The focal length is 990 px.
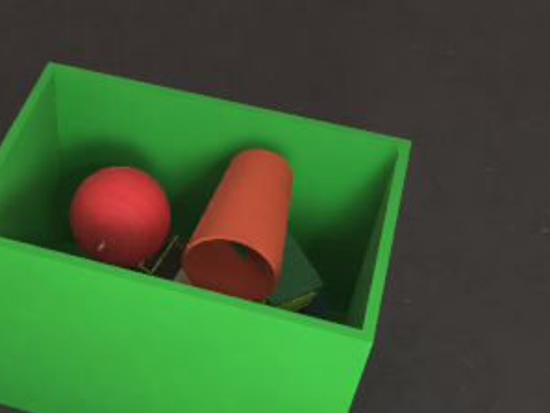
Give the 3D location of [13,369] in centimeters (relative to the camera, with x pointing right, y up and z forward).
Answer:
(-21.3, -13.4, 79.0)

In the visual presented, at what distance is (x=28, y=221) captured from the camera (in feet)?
2.738

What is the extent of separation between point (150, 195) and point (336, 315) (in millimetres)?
255

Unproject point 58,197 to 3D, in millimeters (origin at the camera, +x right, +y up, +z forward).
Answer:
(-201, 9, 912)

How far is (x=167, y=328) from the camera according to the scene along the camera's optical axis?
0.702 metres

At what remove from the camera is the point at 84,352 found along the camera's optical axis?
2.456 feet

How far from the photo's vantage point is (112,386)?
2.539 feet

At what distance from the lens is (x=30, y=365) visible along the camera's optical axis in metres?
0.780

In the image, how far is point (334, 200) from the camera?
2.794 ft

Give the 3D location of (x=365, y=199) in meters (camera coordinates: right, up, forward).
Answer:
(0.073, 0.006, 0.843)

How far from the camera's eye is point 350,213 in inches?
33.80

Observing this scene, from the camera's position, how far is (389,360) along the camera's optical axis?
36.45 inches

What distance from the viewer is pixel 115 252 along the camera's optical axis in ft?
2.548
